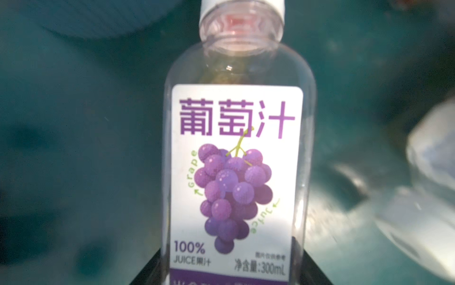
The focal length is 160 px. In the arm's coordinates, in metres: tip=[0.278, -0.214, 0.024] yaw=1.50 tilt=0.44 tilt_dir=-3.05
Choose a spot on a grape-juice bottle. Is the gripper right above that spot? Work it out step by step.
Grape-juice bottle: at (240, 91)
Going straight down, the gripper lands at: (225, 235)
Offset right in the picture ≈ 0.010 m
Offset up in the picture ≈ 0.076 m
Picture right, in the arm's axes = (cos(yaw), sin(yaw)) = (cos(1.50), sin(1.50)) = (0.071, 0.997)
Picture up, in the arm's axes = (-sin(yaw), cos(yaw)) = (-0.997, 0.071)
Move = offset right × picture right + offset up × picture up = 0.010 × (0.071, 0.997) + 0.076 × (-0.997, 0.071) = (-0.075, 0.015) m
Target = tip + move = (0.278, -0.214) + (-0.075, 0.015) = (0.203, -0.199) m
Distance to move = √((-0.075)² + 0.015²) = 0.076 m
Lined up (within 0.02 m)? 0.076 ≥ 0.02, so no
